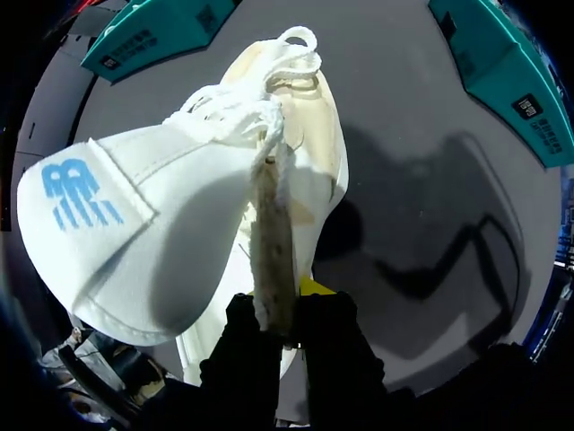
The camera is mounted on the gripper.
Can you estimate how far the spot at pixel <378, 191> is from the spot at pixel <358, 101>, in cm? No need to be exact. 10 centimeters
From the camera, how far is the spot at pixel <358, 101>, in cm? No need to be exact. 17 centimeters
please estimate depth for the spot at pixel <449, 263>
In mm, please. 155 millimeters
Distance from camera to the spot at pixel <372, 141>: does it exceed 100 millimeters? yes
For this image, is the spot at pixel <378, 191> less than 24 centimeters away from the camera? yes
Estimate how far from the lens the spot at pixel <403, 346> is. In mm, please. 160 millimeters
